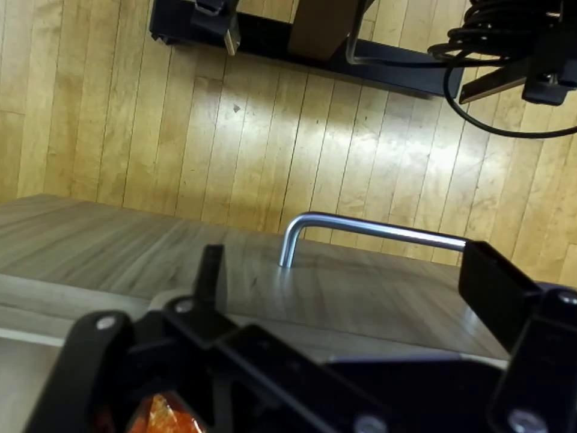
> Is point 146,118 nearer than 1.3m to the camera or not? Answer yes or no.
Yes
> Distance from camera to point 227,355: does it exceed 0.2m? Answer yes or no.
No
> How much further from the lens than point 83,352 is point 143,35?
About 0.777m
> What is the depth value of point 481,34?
About 0.313m
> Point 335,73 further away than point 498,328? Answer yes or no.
Yes
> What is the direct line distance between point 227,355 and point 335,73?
About 0.822m
